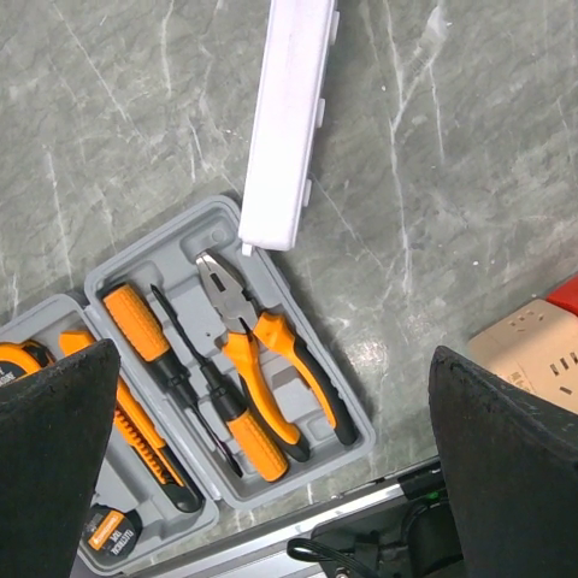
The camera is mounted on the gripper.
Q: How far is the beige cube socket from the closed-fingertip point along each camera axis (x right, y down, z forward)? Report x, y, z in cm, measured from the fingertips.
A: (14.1, 1.4, 14.2)
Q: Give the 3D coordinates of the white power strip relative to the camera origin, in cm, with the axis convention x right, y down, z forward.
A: (0.0, -10.2, 25.1)
